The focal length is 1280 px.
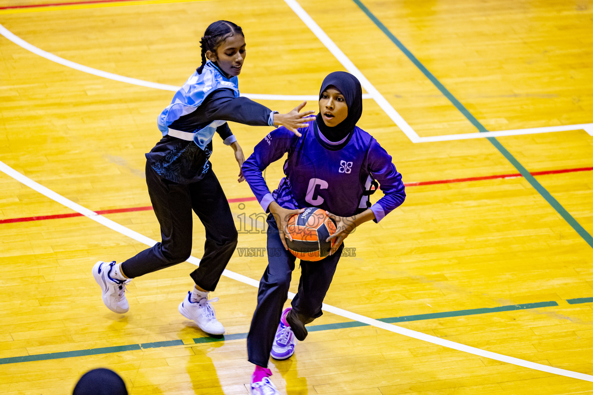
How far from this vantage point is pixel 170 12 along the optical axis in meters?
17.4

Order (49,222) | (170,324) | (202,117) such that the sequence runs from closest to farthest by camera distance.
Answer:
(202,117), (170,324), (49,222)

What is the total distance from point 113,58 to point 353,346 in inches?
293

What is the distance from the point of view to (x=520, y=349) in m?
8.72

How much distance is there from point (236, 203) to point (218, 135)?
85.2 inches

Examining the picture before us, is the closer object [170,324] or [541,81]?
[170,324]

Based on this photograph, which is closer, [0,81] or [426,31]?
[0,81]

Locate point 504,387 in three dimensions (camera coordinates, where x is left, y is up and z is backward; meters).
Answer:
(-1.32, -1.21, -8.16)

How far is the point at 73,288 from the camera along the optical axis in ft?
30.6

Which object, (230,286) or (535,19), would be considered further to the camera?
(535,19)

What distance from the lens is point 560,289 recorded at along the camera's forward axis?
32.1ft

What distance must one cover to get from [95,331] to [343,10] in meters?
10.3

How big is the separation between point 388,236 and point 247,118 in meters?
4.51

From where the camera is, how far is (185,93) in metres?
7.16

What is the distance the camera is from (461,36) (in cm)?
1706

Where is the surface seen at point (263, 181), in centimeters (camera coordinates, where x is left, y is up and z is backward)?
(19, 9, -735)

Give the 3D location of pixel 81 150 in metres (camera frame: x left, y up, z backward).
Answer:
(2.04, 0.45, -12.20)

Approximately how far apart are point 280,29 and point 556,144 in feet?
16.8

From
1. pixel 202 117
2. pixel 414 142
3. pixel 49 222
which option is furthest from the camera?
pixel 414 142

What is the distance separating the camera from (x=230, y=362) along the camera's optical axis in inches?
328

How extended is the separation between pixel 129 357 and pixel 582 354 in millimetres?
3034

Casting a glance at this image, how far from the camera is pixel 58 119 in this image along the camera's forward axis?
1300 centimetres

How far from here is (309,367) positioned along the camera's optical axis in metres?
8.37
